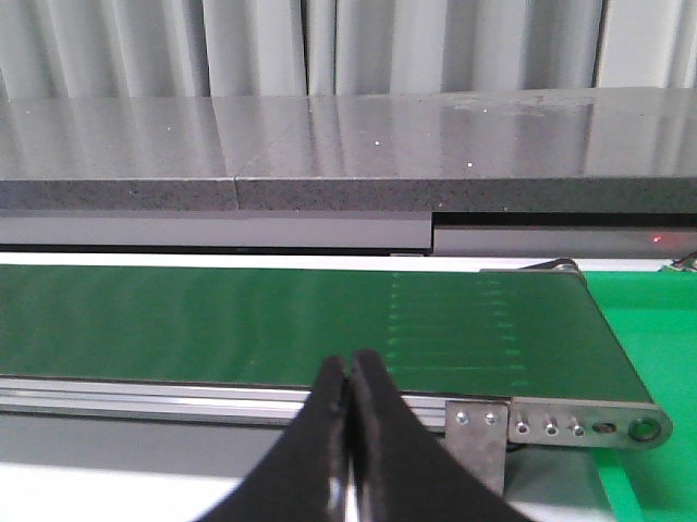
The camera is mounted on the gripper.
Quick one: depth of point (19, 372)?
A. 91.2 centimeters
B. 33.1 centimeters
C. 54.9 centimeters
B. 33.1 centimeters
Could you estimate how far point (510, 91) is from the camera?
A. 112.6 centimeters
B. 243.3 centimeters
A. 112.6 centimeters
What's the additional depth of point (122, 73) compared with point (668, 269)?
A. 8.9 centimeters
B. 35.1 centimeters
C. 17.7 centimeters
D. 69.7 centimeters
D. 69.7 centimeters
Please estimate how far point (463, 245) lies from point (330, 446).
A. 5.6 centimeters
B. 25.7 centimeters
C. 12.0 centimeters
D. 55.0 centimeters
D. 55.0 centimeters
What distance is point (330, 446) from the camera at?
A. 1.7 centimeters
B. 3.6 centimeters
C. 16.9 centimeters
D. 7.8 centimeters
D. 7.8 centimeters
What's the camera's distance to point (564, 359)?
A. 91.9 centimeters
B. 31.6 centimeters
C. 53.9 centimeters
B. 31.6 centimeters
